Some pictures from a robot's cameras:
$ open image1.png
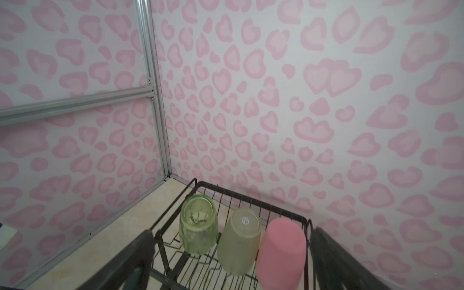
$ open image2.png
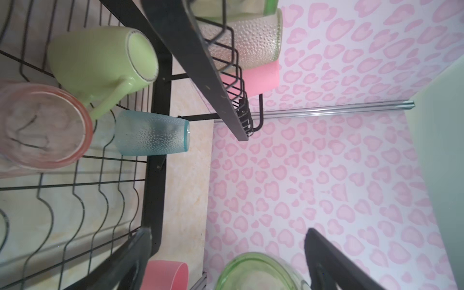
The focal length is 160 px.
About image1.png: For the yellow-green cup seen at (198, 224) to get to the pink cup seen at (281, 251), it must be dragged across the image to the right.
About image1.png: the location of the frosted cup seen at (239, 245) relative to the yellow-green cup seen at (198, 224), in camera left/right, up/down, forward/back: 6.9 cm to the right, 2.6 cm down and 1.8 cm back
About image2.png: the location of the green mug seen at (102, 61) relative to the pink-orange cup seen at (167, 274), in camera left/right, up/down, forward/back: 2.7 cm to the left, 32.5 cm up and 12.9 cm back
